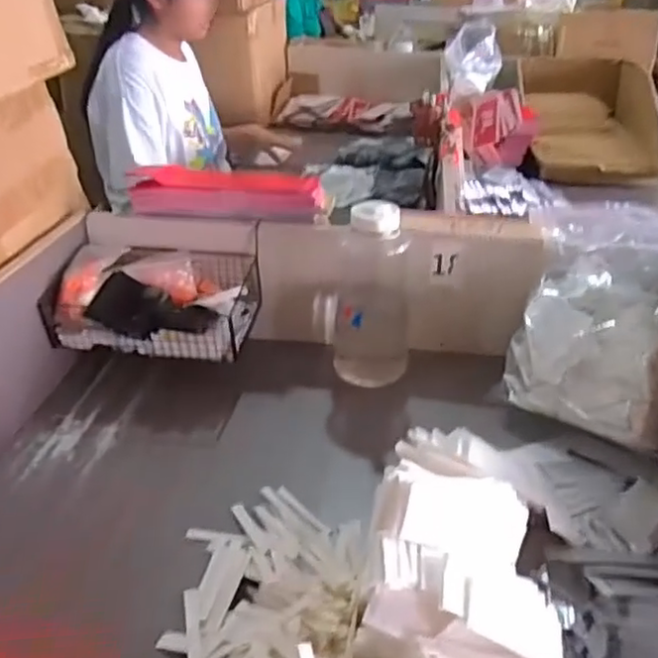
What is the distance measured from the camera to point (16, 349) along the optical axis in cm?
85.4

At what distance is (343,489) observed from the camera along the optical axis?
0.81 metres

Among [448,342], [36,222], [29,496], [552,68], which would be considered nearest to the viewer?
[29,496]

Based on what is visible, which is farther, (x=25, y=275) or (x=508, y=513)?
(x=25, y=275)

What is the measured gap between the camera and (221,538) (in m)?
0.73

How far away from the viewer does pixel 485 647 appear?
54.8cm

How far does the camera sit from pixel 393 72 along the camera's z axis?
88.63 inches

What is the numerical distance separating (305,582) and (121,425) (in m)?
0.39

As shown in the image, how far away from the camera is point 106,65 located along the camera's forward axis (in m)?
1.42

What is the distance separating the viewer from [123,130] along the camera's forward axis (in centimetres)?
146.1

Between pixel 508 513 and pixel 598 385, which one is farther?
pixel 598 385

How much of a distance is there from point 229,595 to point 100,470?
266mm

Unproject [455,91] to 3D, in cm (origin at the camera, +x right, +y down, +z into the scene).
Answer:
(37.4, -69.9, 187.1)

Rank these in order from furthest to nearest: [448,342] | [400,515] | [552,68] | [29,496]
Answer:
[552,68], [448,342], [29,496], [400,515]

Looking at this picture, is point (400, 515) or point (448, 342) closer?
point (400, 515)

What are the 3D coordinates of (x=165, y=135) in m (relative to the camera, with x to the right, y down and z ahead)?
(-0.373, -0.449, 1.514)

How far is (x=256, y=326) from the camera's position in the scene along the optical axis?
1.02 metres

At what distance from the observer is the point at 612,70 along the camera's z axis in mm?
1950

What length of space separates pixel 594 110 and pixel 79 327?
1.58 metres

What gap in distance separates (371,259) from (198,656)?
0.51 m

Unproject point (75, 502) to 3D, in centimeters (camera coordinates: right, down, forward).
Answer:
(-29.0, 19.9, 78.8)

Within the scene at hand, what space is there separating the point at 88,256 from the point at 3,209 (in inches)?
5.10

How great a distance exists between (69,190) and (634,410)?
0.86 meters
